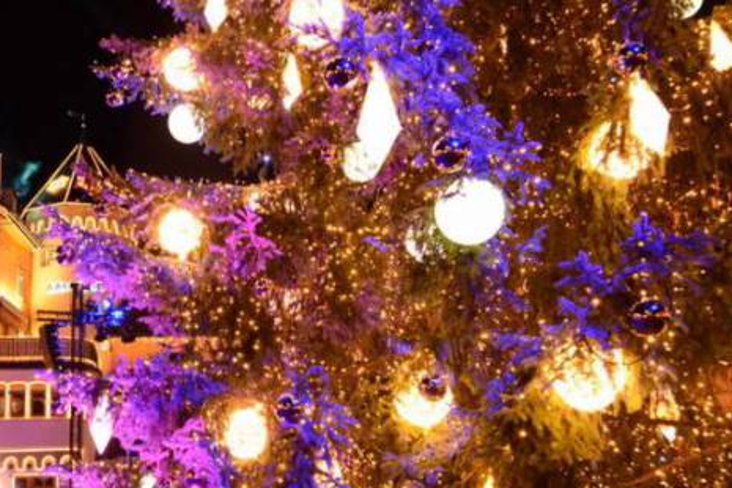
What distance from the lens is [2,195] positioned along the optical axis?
39902 millimetres

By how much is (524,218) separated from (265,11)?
3551 millimetres

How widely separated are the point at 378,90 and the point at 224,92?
312cm

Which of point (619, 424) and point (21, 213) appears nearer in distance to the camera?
point (619, 424)

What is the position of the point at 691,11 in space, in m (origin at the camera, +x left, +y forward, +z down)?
(-2.86, 7.71, -2.05)

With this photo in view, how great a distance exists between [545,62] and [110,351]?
101 feet

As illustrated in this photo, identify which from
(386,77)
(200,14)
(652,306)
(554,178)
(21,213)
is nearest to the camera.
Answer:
(652,306)

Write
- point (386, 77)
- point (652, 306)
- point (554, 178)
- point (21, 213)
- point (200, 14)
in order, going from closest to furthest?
point (652, 306), point (386, 77), point (554, 178), point (200, 14), point (21, 213)

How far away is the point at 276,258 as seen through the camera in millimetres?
7794

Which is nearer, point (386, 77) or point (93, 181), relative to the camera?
point (386, 77)

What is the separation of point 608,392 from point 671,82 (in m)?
2.97

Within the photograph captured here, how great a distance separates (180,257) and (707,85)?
16.1ft

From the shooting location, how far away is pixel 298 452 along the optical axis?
6.22 m

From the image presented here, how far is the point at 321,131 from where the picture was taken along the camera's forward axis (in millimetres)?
8130

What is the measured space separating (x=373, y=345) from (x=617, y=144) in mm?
3116

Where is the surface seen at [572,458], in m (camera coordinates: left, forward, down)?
(-1.53, 6.06, 1.65)

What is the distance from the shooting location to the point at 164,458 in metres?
7.33

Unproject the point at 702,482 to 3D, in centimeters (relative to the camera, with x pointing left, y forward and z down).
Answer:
(-273, 674, 199)

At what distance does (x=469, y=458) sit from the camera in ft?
20.4

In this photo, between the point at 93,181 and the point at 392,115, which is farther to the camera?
the point at 93,181

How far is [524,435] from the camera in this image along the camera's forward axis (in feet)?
19.4

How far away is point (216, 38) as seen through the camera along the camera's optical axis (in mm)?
8185

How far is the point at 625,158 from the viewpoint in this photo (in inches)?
226
